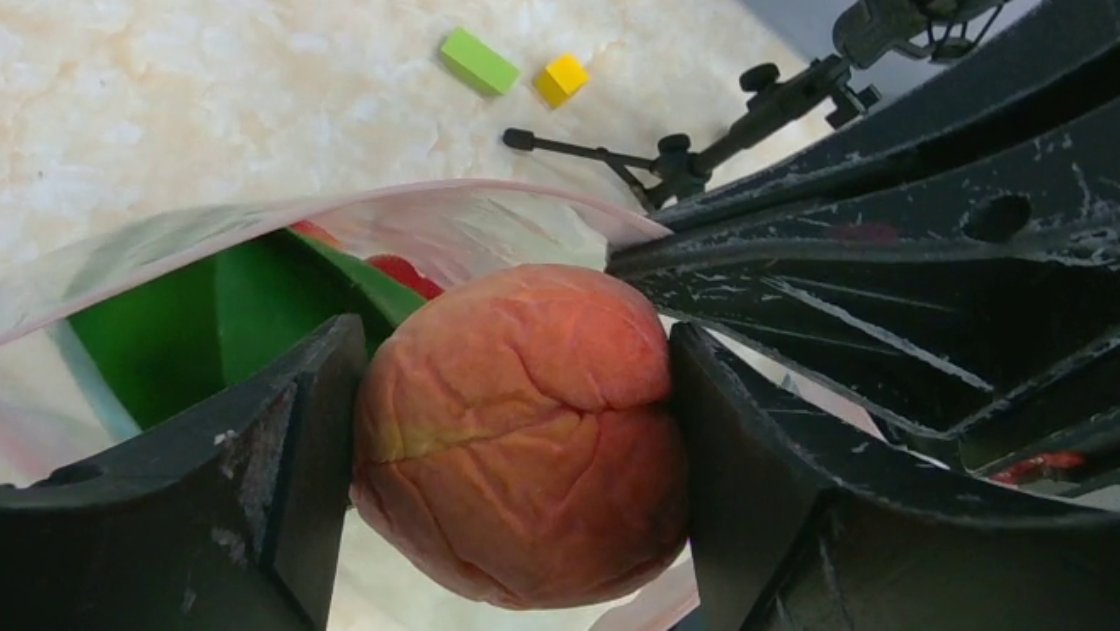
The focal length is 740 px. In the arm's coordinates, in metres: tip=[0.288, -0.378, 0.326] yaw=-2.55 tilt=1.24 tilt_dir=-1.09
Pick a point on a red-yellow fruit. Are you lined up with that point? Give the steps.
Red-yellow fruit: pixel (519, 485)
Going straight down, the gripper lands at: (513, 342)
Offset right in the image ≈ -0.006 m
Offset up in the image ≈ -0.029 m
Image right, in the arm's axes = (cos(yaw), sin(yaw)) = (cos(-2.55), sin(-2.55)) = (-0.830, -0.558)
Image up, in the arm's axes = (-sin(yaw), cos(yaw)) = (0.558, -0.830)
Move = offset right × image right + offset up × image up = -0.006 × (-0.830, -0.558) + (-0.029) × (0.558, -0.830) = (-0.011, 0.027) m
Goal = tip + move = (0.288, -0.378) + (-0.011, 0.027) = (0.277, -0.351) m
Distance to move = √((-0.011)² + 0.027²) = 0.029 m
Lined up (within 0.02 m)? 0.029 ≥ 0.02, so no
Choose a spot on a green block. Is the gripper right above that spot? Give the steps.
Green block: pixel (478, 67)
Going straight down, the gripper lands at: (513, 342)
Offset right in the image ≈ 0.068 m (measured in the arm's xy plane; from this camera angle, the point appears left of the landing spot)
Offset up in the image ≈ 0.259 m
Image right, in the arm's axes = (cos(yaw), sin(yaw)) = (cos(-2.55), sin(-2.55)) = (-0.830, -0.558)
Image up, in the arm's axes = (-sin(yaw), cos(yaw)) = (0.558, -0.830)
Move = offset right × image right + offset up × image up = 0.068 × (-0.830, -0.558) + 0.259 × (0.558, -0.830) = (0.088, -0.253) m
Goal = tip + move = (0.288, -0.378) + (0.088, -0.253) = (0.376, -0.631) m
Distance to move = √(0.088² + (-0.253)²) = 0.268 m
Lined up (within 0.02 m)? 0.268 ≥ 0.02, so no
